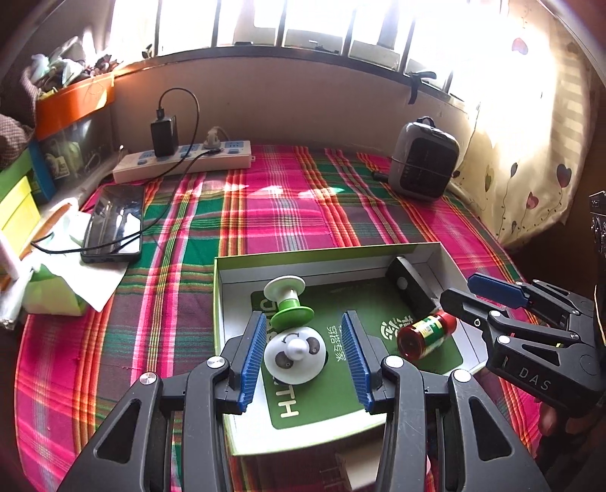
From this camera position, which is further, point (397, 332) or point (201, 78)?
point (201, 78)

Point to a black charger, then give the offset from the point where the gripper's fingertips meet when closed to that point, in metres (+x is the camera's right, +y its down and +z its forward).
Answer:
(165, 134), offset (-0.222, -0.234, 0.162)

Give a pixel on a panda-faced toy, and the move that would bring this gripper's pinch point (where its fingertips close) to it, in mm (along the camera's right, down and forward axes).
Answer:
(294, 354), offset (-5, 30, 16)

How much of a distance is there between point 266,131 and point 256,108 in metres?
0.059

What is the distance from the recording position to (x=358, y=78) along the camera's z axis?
15.00 inches

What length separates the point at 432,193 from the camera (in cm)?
35.8

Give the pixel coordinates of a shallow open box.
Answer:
(224, 303)

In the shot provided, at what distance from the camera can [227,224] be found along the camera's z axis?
0.830ft

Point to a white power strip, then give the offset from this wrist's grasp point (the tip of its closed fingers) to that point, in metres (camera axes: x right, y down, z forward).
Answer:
(182, 161), offset (-0.191, -0.188, 0.183)

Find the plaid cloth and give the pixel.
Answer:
(265,212)

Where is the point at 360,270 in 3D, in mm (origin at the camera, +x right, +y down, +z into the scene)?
(58, 13, 229)

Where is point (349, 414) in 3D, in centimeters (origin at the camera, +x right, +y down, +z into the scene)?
(3.4, 11.3, 13.9)

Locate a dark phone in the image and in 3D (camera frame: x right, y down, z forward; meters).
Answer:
(114,223), at (-0.221, -0.039, 0.206)

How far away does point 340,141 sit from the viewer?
1.586 feet

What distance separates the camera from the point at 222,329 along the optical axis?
16.5 centimetres

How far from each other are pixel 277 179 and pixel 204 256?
18.1 centimetres

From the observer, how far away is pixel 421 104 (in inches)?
16.43

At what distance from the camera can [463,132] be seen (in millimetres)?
442

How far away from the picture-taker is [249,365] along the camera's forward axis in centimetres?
7.9

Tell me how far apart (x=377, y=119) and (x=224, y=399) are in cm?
56.6

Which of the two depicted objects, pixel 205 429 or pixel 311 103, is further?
pixel 311 103

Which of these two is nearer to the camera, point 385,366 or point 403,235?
point 385,366

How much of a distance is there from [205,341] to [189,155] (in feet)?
0.990
